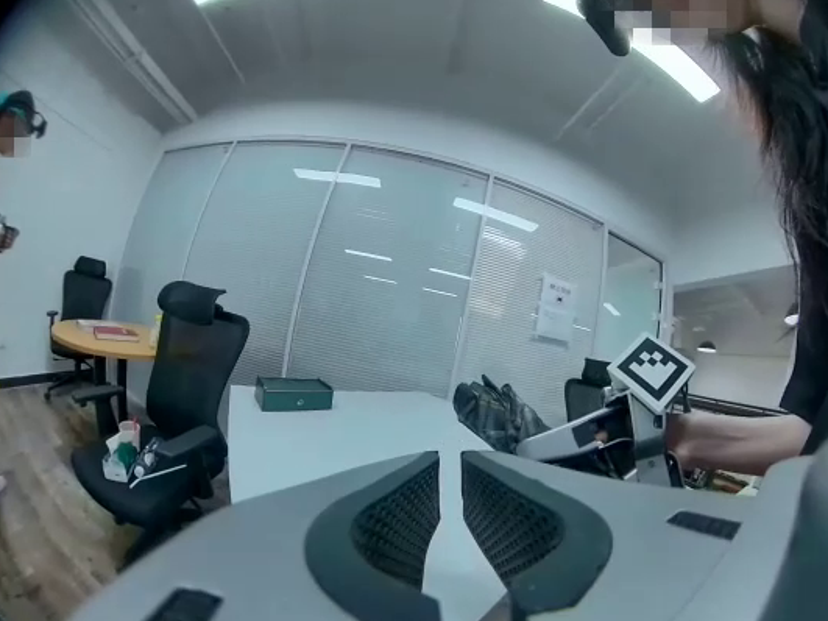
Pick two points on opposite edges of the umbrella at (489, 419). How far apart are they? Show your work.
Real size ~ 6.2 cm
Edges: (475, 434), (516, 393)
Size in pixels = sqrt((516 - 475)**2 + (434 - 393)**2) = 58 px
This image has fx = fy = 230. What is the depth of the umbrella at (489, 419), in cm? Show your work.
Depth = focal length * real size / size in pixels = 230 * 6.2 / 58 = 24.6 cm
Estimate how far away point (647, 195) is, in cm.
182.6
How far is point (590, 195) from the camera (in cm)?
169.8
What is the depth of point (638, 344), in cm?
19.2
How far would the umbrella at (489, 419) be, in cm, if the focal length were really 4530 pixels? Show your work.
Depth = focal length * real size / size in pixels = 4530 * 6.2 / 58 = 484.2 cm
